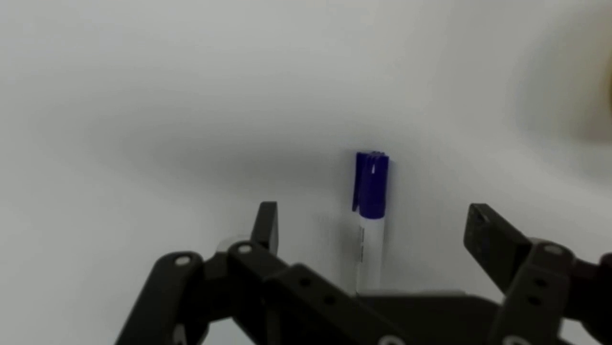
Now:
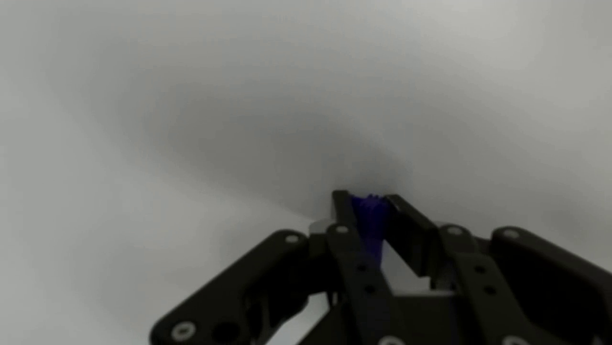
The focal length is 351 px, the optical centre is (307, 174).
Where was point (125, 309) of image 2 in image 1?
hidden
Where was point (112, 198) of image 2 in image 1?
[112, 195]
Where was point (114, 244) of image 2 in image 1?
[123, 234]
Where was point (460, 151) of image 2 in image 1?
[365, 85]
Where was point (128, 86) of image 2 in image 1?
[104, 101]
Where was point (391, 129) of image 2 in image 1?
[307, 81]
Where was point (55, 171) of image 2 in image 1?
[65, 184]
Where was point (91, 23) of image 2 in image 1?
[66, 59]
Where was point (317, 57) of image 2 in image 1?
[236, 41]
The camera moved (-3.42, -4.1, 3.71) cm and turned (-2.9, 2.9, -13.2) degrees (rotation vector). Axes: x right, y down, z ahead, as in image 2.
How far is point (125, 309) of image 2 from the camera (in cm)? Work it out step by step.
Same point in image 1: hidden, so can't triangulate
Depth by eye ≈ 21.1 cm
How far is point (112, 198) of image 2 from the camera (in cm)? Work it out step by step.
Same point in image 1: (112, 195)
Lens distortion: small
Corrected for the turn = (112, 195) rotated by (2.9, -2.9, 13.2) degrees = (90, 129)
Shift in y = 129 - 198 = -69 px
Pixels from centre = 129 - 174 = -45 px
Depth = (focal length * move down - pixels from centre * move ahead) / shift = (351 * (-4.1) - (-45) * 3.71) / (-69) = (-1439.1 - (-166.95)) / (-69) = -1272.15 / (-69) = 18.4 cm
